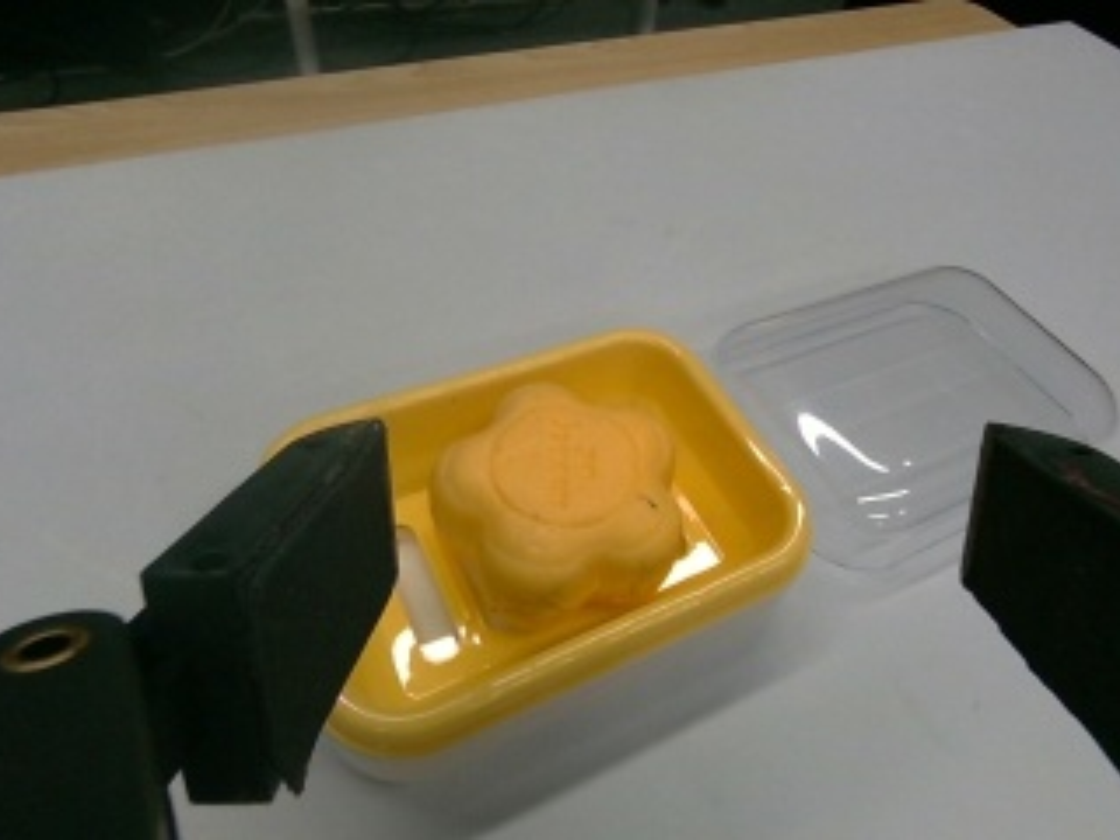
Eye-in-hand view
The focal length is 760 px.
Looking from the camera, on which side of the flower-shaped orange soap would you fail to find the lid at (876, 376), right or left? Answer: left
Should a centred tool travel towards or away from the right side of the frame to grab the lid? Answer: towards
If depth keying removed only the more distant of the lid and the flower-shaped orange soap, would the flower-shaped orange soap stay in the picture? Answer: yes
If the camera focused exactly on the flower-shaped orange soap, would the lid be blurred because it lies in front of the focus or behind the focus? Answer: behind the focus
